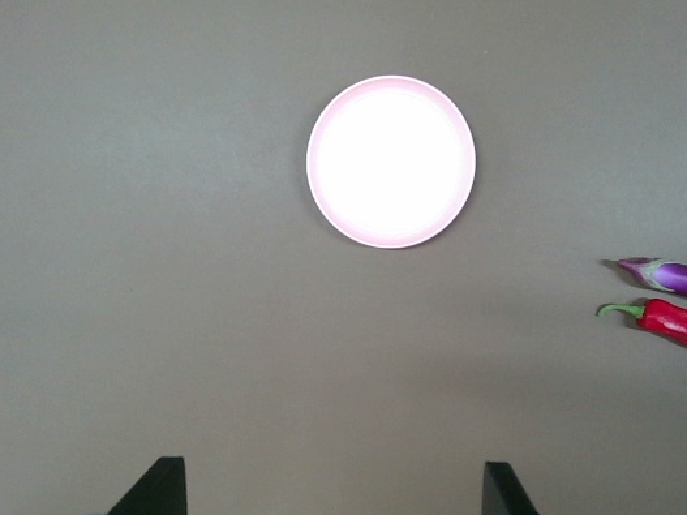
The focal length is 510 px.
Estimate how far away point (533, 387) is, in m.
0.66
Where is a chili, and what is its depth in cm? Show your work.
Position in the image: (662, 317)
Edges: (666, 337), (678, 307)
Size in the image = sqrt((678 - 666)^2 + (337 - 307)^2) = 32 px
Real size ≈ 4.0 cm
Distance = focal length * real size / size in the image = 510 * 4.0 / 32 = 63.8 cm
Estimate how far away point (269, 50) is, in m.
0.60
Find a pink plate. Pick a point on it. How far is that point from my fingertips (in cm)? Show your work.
Where the fingertips would meet: pixel (334, 491), depth ≈ 16.4 cm
Pink plate: pixel (390, 150), depth ≈ 60.9 cm
Ahead = object depth - fingertip depth = 60.9 - 16.4 = 44.5 cm
Right of the fingertips ≈ 3.9 cm
Down from the fingertips ≈ -24.3 cm
Total distance = sqrt(ahead^2 + right^2 + down^2) = sqrt(44.5^2 + 3.9^2 + (-24.3)^2) = 50.9 cm
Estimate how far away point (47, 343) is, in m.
0.66
